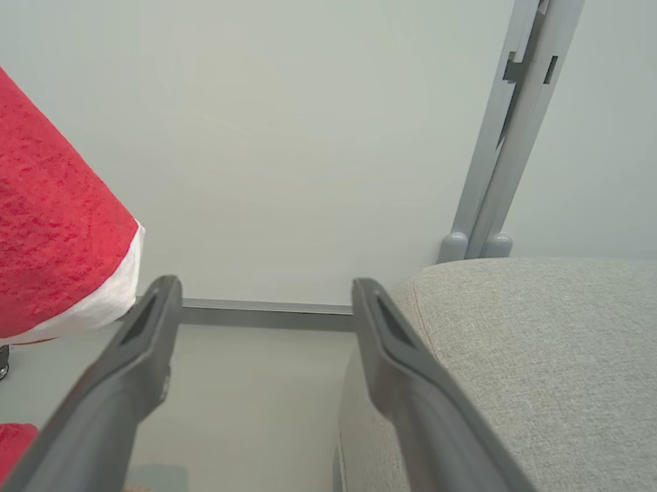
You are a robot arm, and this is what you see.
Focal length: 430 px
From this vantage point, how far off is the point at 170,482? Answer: About 53.3 cm from the camera.
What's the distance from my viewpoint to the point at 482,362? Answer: It's about 32.5 cm away.
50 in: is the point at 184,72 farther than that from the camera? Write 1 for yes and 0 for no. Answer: 0
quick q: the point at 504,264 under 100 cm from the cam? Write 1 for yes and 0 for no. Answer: 1
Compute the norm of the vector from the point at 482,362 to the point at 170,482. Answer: 44.5 cm or so.
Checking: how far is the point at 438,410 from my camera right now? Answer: About 7.4 cm.
